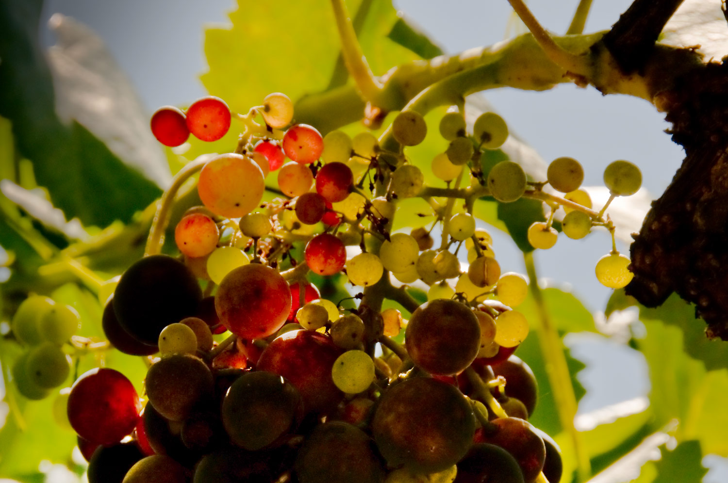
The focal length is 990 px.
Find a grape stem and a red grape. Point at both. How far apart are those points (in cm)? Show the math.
Grape stem: at (168, 203), depth ≈ 21.6 cm
Red grape: at (103, 406), depth ≈ 18.7 cm
Difference in the image plane ≈ 4.0 cm
Depth difference = 21.6 - 18.7 = 2.9 cm
Distance = √(difference in the image plane² + depth difference²) = √(4.0² + 2.9²) = 4.9 cm
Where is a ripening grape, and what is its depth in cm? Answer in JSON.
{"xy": [231, 185], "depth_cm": 17.5}
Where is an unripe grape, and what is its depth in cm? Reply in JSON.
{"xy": [353, 372], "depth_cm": 16.0}
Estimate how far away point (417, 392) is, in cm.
15.4
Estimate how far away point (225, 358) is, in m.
0.179
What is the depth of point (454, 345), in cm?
15.9
